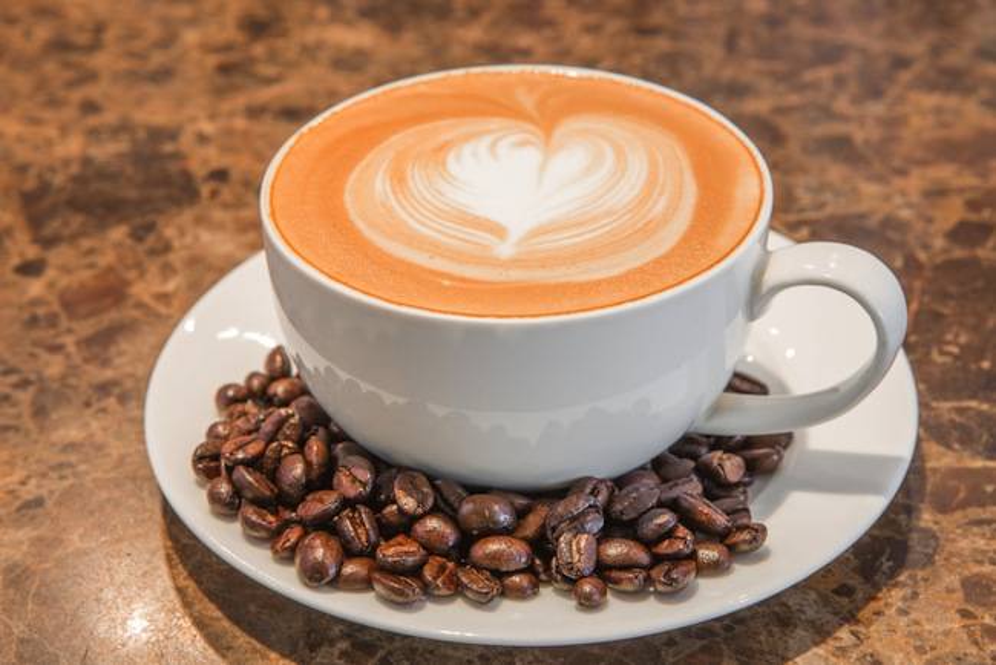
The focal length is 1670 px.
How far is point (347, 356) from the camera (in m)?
0.32
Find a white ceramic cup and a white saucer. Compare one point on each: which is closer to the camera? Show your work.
White ceramic cup: at (564, 360), depth ≈ 30.7 cm
White saucer: at (789, 498), depth ≈ 33.9 cm
Comparison: 30.7 < 33.9
Answer: white ceramic cup
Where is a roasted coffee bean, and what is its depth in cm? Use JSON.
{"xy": [702, 515], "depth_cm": 32.6}
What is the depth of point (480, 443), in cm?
32.3
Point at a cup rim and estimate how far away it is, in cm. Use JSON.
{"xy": [517, 321], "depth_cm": 30.2}
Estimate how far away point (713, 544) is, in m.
0.32
